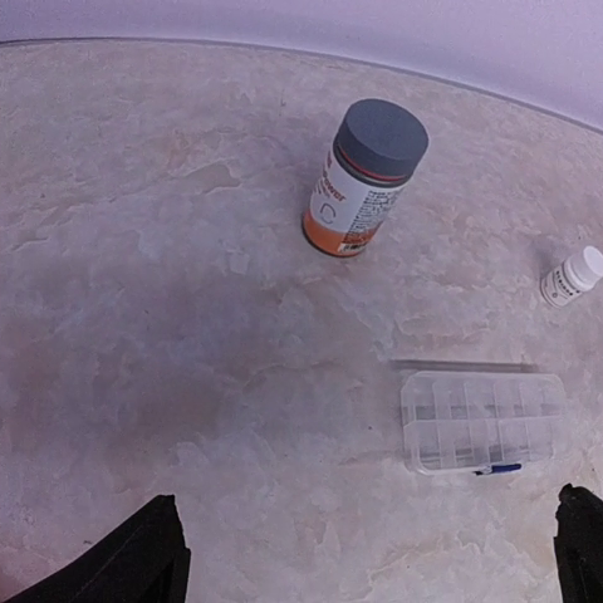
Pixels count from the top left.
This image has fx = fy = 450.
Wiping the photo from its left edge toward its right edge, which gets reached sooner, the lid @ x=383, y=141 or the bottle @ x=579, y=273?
the lid
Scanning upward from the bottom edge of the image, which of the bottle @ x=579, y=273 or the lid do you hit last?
the lid
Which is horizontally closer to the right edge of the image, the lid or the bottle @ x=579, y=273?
the bottle
